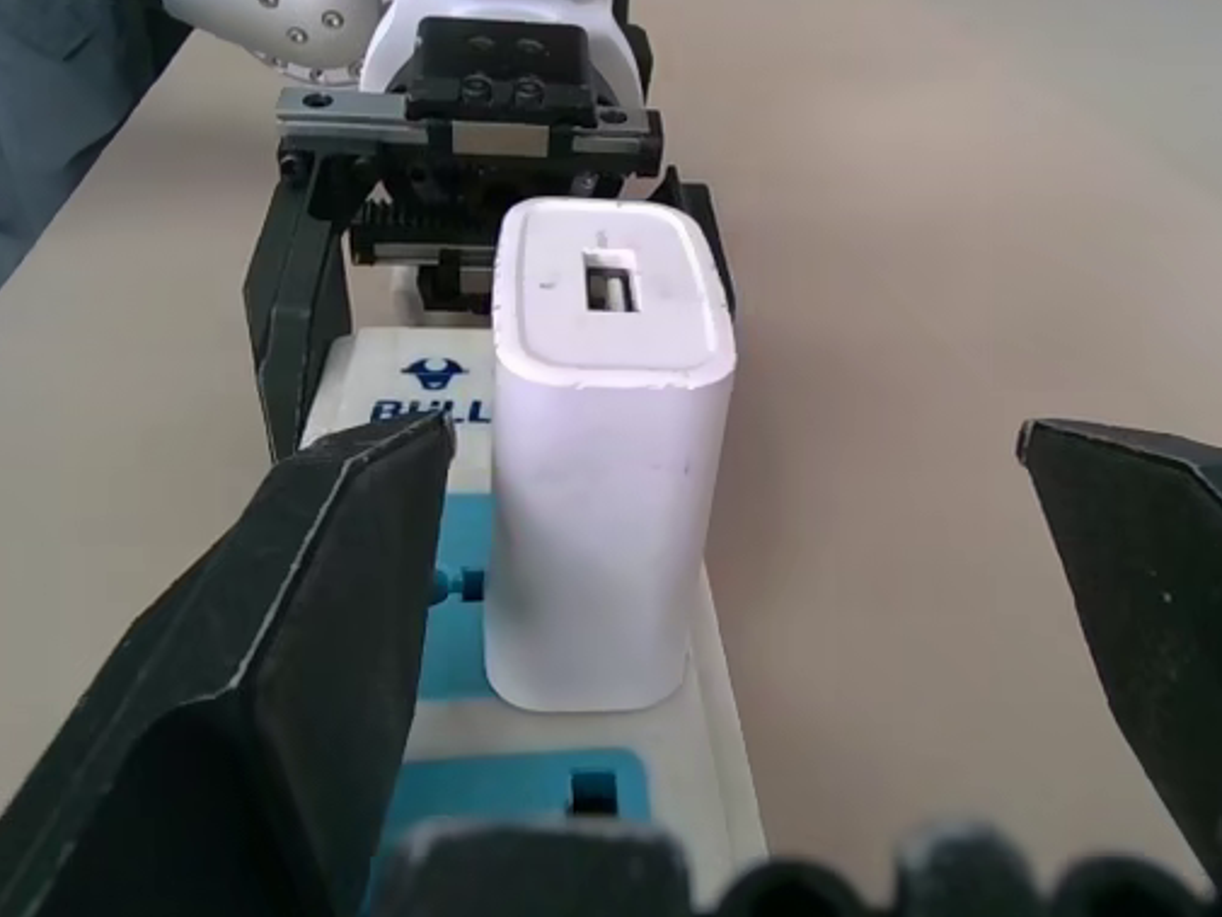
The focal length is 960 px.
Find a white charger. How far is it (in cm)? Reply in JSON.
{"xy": [603, 473], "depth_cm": 9.2}
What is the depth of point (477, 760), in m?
0.095
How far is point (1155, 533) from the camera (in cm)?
7.8
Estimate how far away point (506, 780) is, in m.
0.093
